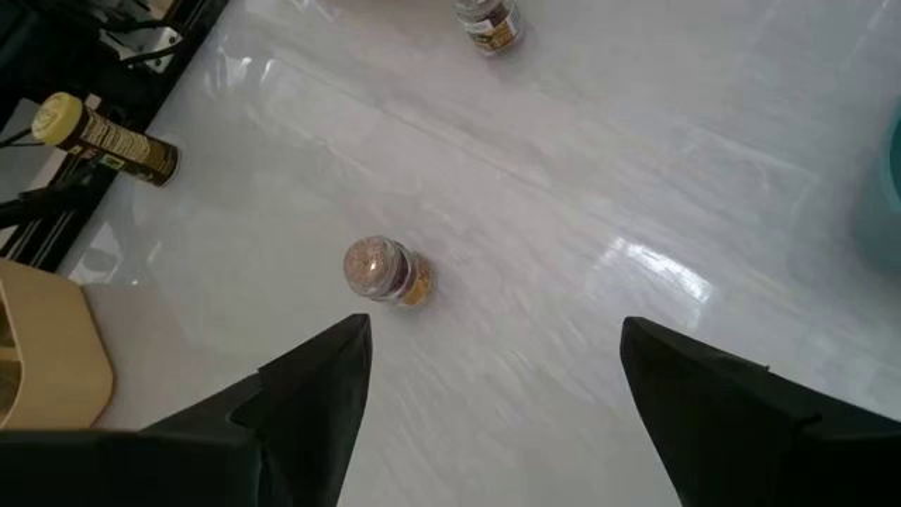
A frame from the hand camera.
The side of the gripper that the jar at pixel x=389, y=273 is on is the left.
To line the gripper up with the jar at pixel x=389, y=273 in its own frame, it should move 5.2 cm left and 5.1 cm down.
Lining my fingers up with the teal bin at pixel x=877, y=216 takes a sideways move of 19.6 cm right.
